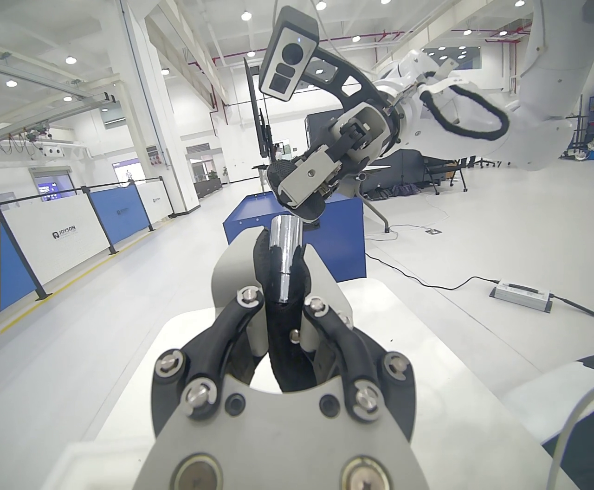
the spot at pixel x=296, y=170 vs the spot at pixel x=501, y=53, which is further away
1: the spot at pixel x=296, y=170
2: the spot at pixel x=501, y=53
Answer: 2
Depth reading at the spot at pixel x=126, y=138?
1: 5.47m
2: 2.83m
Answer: 1
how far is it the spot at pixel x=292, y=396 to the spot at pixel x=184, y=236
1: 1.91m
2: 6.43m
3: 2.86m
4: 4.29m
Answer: 4
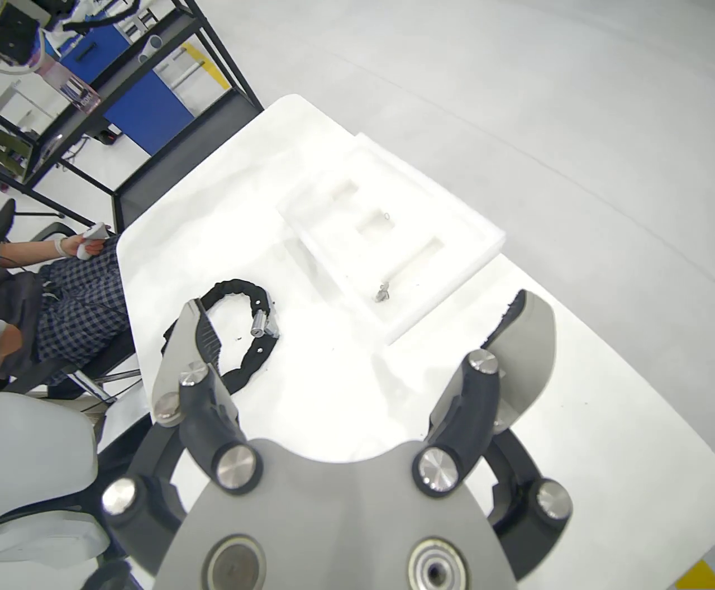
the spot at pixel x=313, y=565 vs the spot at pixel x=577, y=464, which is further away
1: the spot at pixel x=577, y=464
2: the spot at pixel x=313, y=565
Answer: 1
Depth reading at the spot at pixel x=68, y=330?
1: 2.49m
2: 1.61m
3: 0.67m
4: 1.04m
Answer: 3
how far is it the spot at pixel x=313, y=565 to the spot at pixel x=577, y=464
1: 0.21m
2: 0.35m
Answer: 2
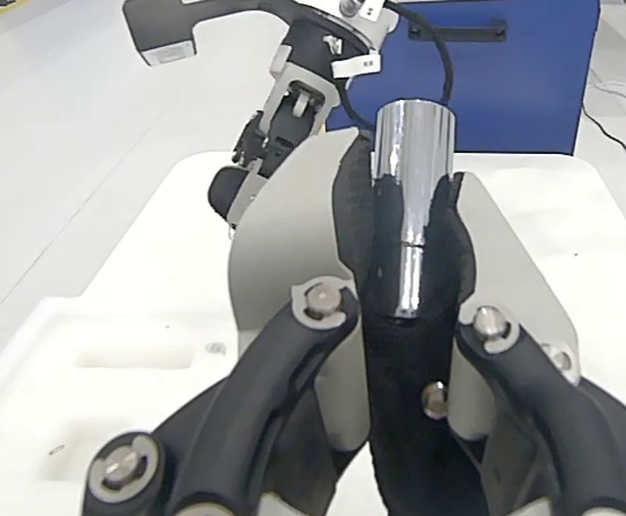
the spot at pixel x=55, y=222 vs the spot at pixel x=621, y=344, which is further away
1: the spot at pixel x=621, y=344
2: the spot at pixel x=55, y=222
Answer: 2
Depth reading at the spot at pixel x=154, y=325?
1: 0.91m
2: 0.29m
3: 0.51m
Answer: 3
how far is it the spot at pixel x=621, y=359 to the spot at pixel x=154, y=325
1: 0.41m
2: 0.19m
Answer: 1
